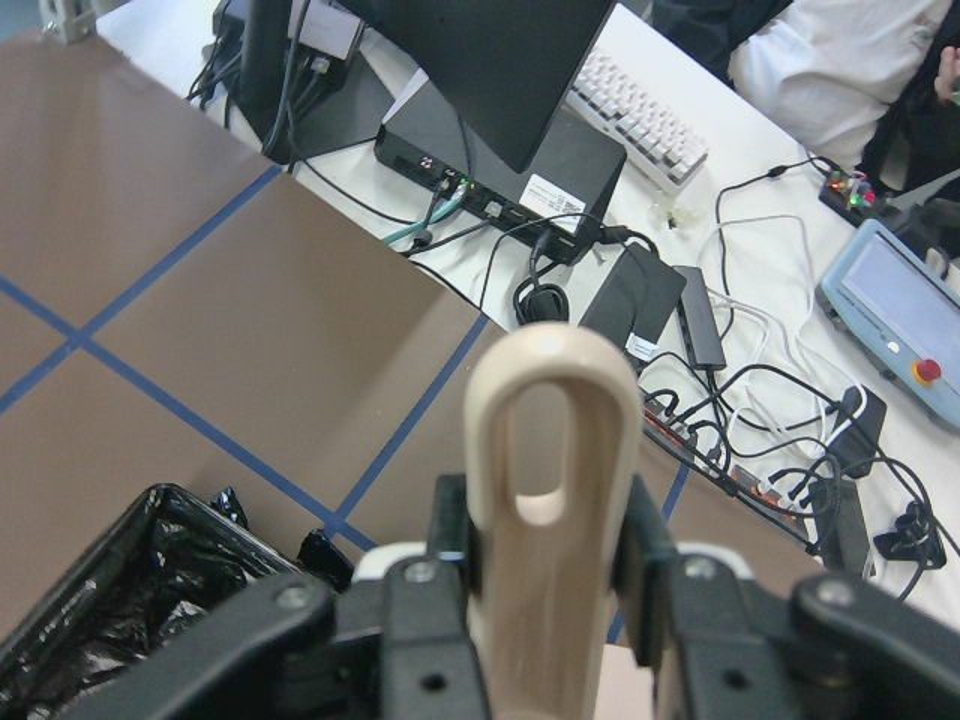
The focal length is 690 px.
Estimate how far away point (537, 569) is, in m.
0.154
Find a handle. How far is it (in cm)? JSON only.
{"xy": [542, 593], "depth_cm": 15.6}
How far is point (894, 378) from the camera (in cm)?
96.1
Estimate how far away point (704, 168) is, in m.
1.025
